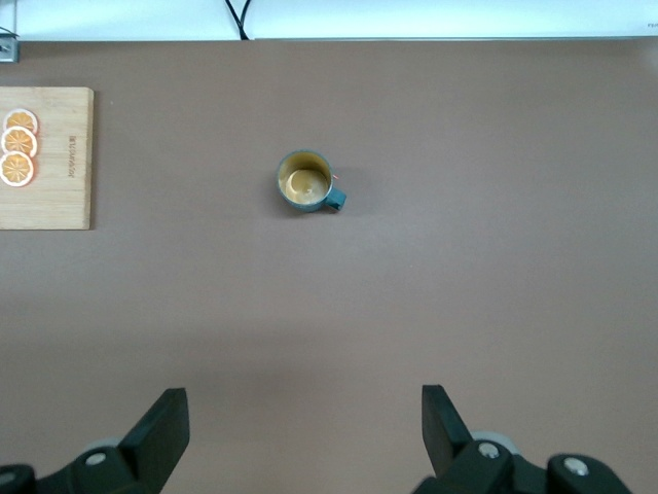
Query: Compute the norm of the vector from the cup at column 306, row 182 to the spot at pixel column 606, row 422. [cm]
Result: Around 63.4 cm.
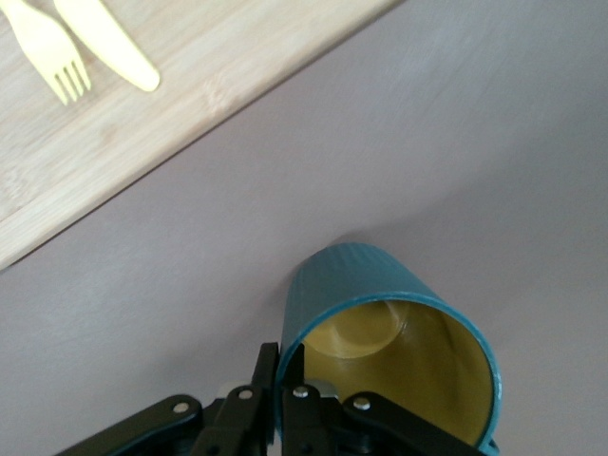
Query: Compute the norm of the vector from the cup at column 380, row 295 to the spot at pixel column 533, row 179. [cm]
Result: Around 16.5 cm.
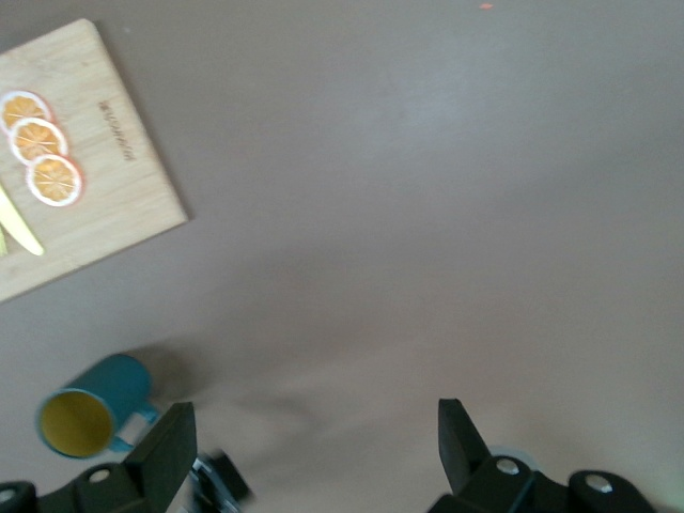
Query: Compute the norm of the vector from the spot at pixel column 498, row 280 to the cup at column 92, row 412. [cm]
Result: Around 52.0 cm.
